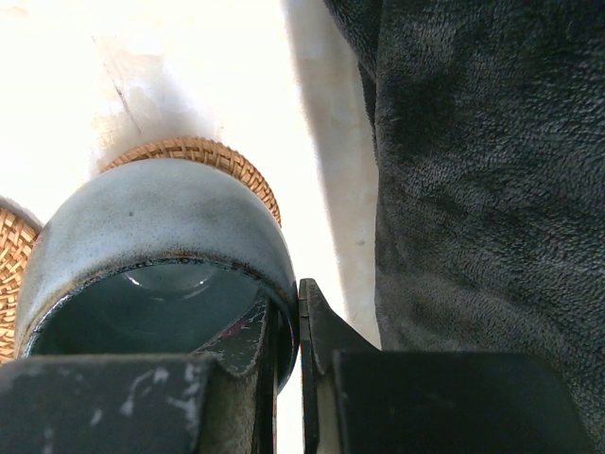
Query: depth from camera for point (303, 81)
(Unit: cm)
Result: 18.2 cm
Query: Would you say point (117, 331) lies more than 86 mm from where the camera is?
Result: Yep
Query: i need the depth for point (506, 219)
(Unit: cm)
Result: 10.5 cm
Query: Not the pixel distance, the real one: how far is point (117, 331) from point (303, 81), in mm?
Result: 140 mm
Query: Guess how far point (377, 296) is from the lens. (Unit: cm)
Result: 22.3 cm
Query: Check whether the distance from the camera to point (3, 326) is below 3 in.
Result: Nope
